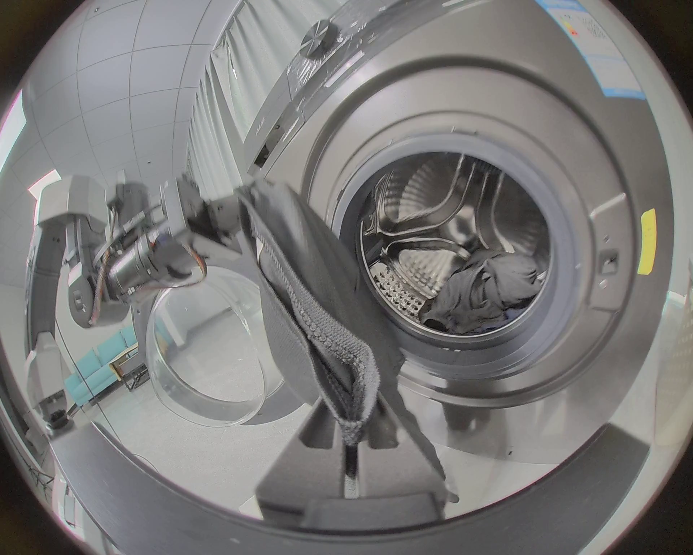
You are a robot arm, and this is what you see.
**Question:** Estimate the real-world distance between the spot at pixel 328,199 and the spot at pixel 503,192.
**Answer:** About 0.369 m.

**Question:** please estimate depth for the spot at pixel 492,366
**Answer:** About 0.194 m.

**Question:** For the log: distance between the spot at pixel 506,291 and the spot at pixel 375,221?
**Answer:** About 0.403 m.

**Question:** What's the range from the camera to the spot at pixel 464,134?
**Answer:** About 0.122 m.

